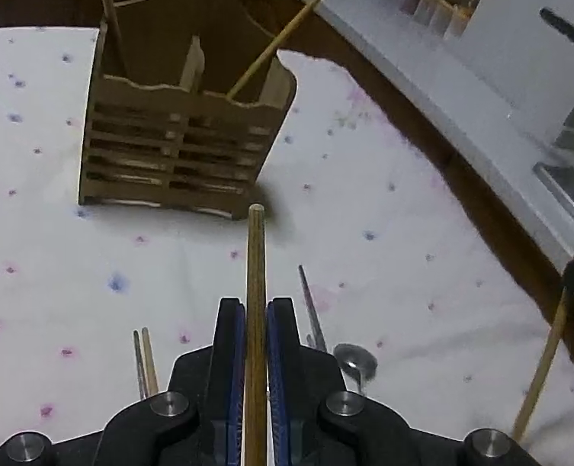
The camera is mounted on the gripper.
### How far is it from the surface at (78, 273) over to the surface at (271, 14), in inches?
39 in

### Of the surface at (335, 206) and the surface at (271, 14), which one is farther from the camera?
The surface at (271, 14)

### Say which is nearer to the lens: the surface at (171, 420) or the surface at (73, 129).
The surface at (171, 420)

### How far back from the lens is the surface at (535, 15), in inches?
32 in

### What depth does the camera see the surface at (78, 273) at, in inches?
12 in

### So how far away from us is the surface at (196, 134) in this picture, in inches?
13 in

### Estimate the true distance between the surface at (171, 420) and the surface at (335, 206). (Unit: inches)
16 in

